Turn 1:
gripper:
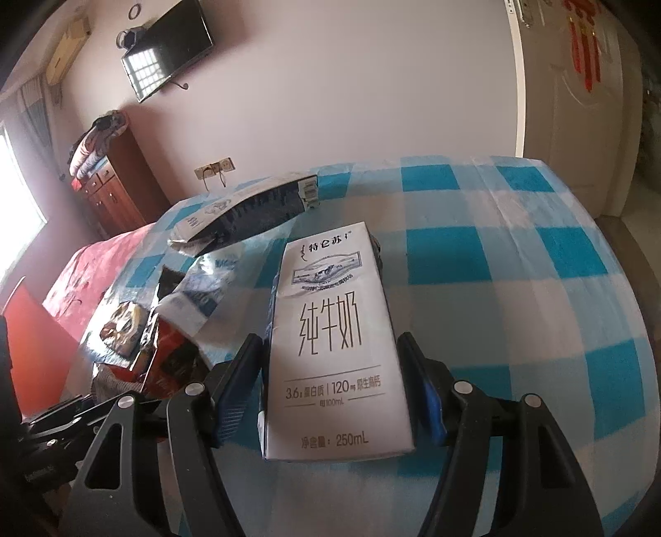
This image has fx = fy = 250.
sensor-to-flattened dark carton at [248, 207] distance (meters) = 0.192
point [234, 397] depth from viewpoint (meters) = 0.078
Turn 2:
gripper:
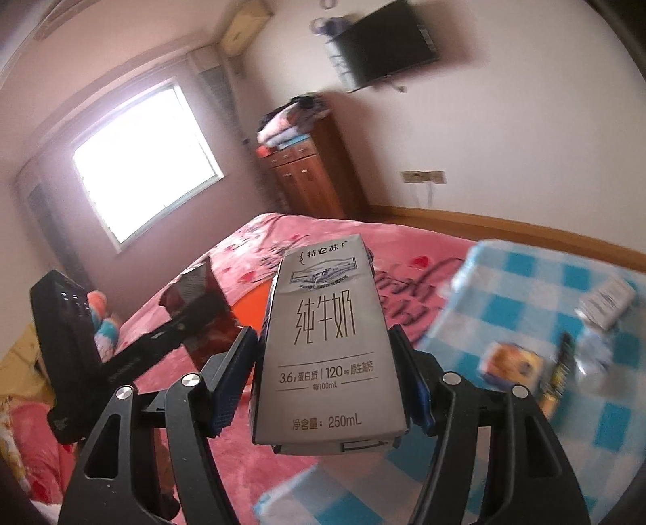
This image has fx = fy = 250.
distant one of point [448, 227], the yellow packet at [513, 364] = point [448, 227]
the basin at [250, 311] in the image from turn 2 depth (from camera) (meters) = 0.371
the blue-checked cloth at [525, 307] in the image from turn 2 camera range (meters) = 0.269
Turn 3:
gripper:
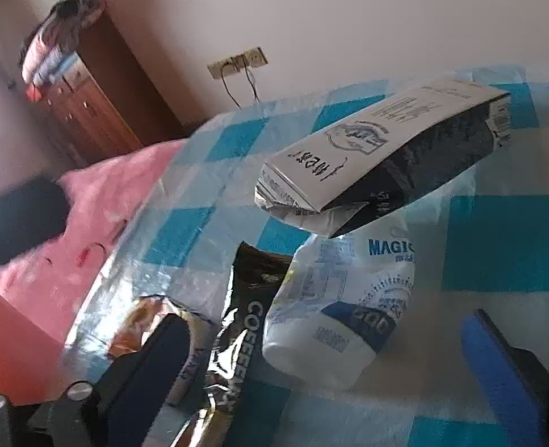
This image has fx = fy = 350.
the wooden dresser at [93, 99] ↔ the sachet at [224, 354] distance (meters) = 2.034
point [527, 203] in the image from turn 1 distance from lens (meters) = 0.177
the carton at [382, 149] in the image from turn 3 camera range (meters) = 0.142
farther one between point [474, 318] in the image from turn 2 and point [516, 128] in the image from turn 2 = point [516, 128] in the image from turn 2
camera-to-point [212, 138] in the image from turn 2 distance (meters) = 2.221
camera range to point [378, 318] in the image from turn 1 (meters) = 0.101
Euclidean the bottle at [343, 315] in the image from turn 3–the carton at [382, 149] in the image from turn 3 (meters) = 0.071
